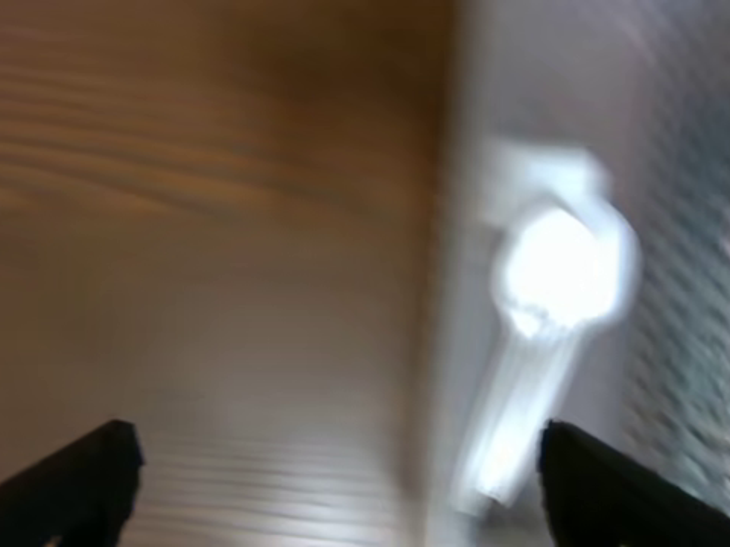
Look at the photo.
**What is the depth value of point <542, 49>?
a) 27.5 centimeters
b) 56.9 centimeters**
a

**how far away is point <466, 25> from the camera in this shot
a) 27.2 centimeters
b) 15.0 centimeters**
a

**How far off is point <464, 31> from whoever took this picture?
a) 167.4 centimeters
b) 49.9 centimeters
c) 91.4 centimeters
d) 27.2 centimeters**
d

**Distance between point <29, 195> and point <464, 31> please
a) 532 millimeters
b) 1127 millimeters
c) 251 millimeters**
c

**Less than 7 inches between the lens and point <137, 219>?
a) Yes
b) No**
b

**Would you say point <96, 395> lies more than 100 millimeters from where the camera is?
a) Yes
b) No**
a

